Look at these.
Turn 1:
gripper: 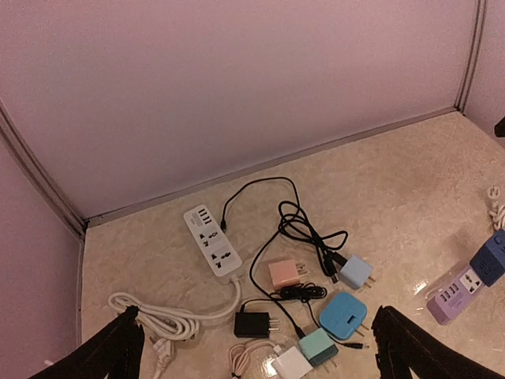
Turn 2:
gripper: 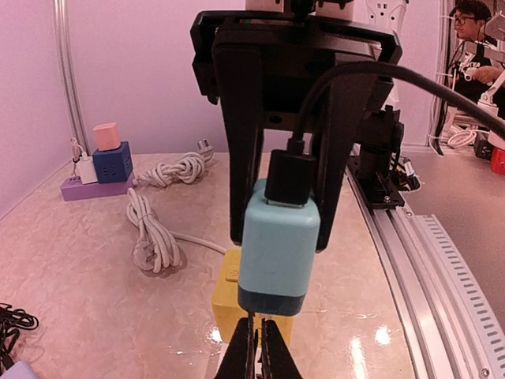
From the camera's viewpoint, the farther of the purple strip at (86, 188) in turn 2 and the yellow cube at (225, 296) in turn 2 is the purple strip.
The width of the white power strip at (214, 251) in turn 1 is 4.8 cm.
